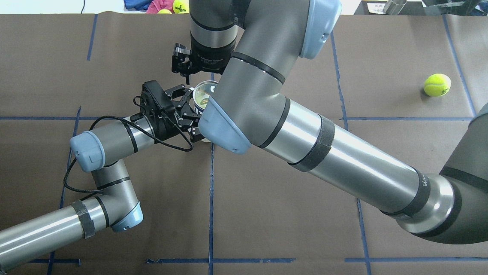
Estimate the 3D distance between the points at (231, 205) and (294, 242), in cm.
18.9
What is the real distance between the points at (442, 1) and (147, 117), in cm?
128.7
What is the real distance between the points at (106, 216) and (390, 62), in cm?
96.9
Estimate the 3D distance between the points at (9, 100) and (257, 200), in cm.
79.9
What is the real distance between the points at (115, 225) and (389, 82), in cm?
90.0
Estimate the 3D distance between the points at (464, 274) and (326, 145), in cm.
68.9
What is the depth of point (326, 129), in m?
0.379
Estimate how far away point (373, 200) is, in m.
0.416
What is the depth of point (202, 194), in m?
0.817
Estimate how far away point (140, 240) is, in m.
0.772
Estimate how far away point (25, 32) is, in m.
1.000
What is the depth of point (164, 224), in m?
0.789
